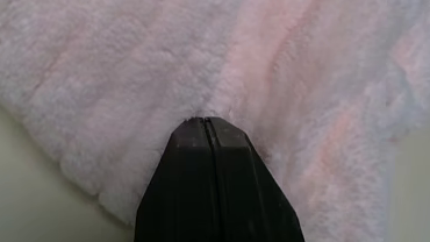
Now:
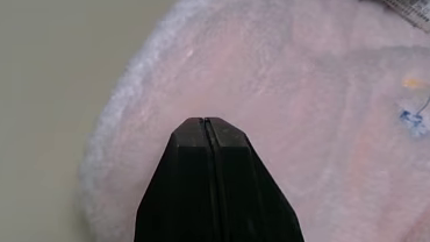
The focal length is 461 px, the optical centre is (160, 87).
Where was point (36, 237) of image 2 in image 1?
out of view
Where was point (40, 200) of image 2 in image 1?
out of view
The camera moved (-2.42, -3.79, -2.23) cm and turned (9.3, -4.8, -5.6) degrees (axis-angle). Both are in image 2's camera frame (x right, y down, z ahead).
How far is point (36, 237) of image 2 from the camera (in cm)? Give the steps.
Same point in image 1: out of view, so can't triangulate
Depth ≈ 17.5 cm
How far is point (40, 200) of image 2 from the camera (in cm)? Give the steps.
Same point in image 1: out of view, so can't triangulate
Depth ≈ 18.6 cm
